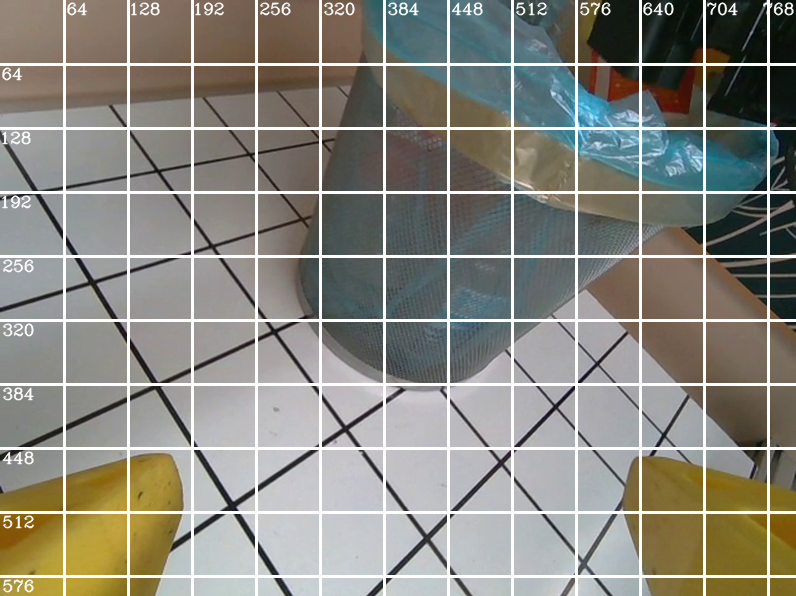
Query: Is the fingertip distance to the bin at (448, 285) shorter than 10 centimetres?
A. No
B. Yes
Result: A.
